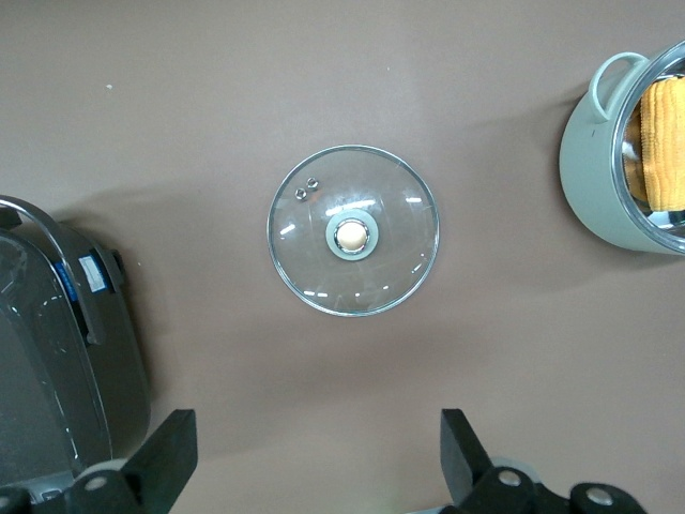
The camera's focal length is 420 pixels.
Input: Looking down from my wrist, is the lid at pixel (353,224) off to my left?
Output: No
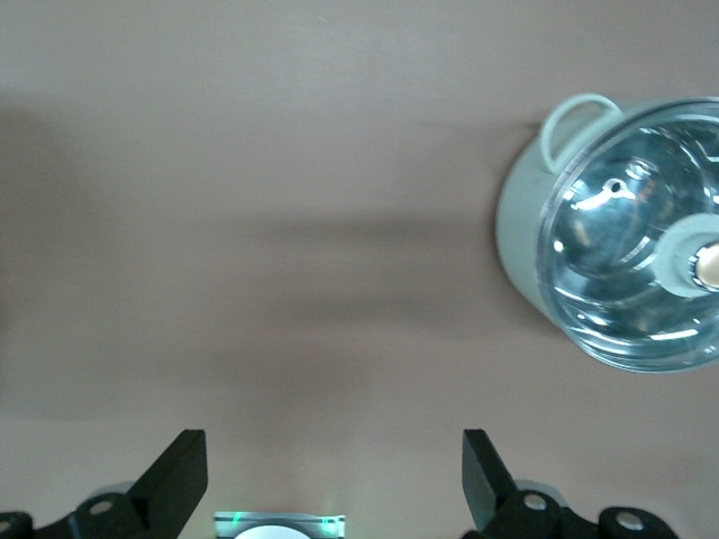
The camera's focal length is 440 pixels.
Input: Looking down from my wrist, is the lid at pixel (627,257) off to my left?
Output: No
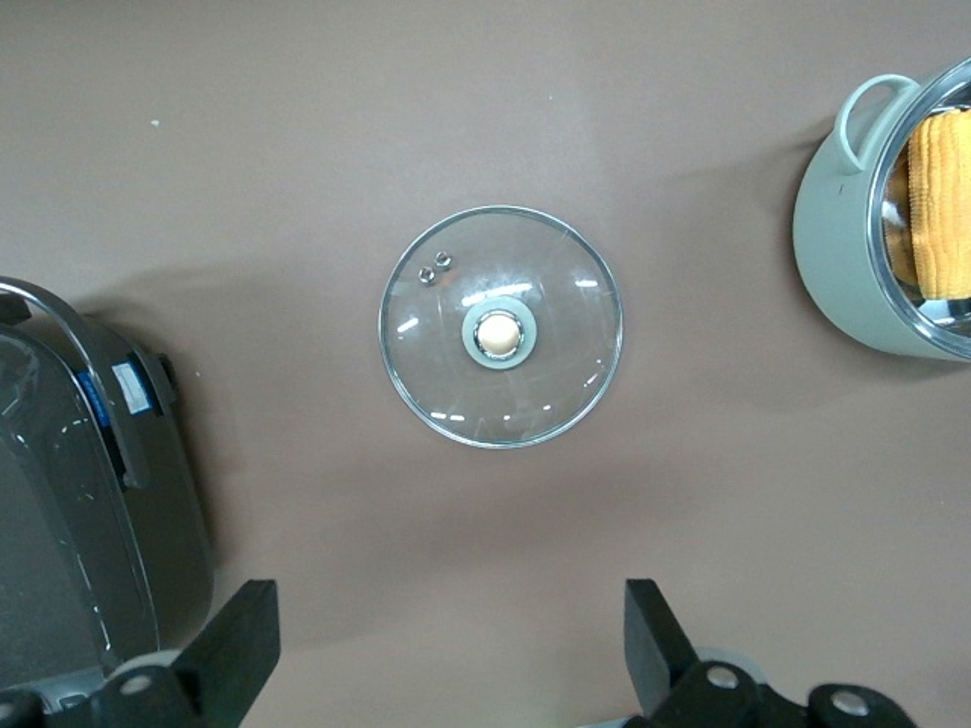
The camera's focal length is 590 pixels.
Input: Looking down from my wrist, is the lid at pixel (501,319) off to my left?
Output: No
